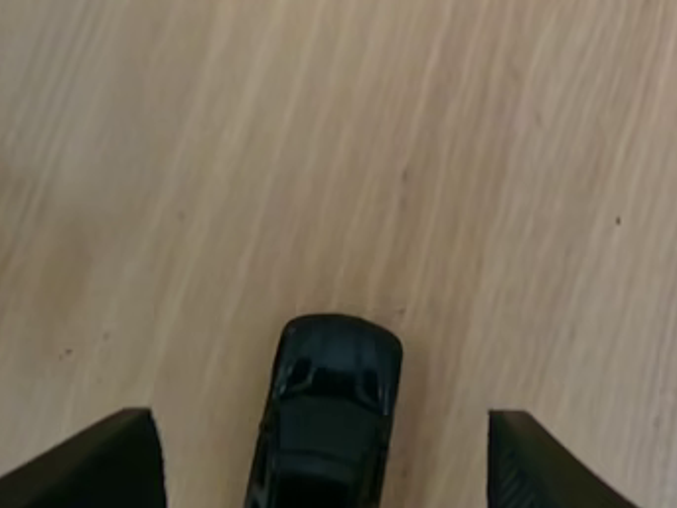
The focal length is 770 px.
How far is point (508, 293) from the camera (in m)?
0.180
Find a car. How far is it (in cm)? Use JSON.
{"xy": [316, 481], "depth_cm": 15.1}
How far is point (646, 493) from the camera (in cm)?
17.5
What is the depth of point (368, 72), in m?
0.188
